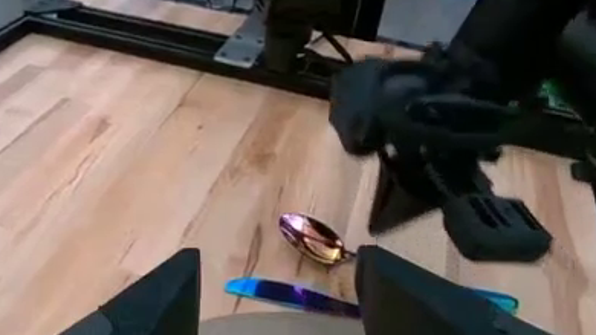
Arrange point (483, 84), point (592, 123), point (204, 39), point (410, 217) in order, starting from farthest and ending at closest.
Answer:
point (204, 39), point (410, 217), point (483, 84), point (592, 123)

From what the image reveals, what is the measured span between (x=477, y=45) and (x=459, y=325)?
242 mm

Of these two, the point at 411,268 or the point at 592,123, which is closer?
the point at 411,268

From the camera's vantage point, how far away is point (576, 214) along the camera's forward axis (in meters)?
0.519

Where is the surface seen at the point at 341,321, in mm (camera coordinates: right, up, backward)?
(32, -118, -381)

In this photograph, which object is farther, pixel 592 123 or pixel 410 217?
pixel 410 217

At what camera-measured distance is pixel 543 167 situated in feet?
1.885

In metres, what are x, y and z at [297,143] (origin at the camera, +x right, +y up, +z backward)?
(-0.003, 0.026, -0.550)

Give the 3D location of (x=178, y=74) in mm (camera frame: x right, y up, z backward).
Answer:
(-156, 120, -629)

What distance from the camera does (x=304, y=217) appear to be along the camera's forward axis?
1.462ft

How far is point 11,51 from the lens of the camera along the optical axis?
627 millimetres

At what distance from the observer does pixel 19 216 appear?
410mm

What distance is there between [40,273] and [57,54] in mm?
374

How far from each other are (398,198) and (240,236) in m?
0.151

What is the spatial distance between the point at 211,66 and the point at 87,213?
0.927 ft

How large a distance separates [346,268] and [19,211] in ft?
0.962

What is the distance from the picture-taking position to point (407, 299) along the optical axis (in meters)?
0.083

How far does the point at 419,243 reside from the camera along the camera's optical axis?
1.501 feet

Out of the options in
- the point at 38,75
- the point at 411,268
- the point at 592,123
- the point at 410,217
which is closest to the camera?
the point at 411,268

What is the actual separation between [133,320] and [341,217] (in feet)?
1.333

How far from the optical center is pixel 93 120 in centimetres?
53.3

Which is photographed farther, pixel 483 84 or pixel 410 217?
pixel 410 217

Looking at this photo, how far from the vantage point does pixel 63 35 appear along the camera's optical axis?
2.175 ft
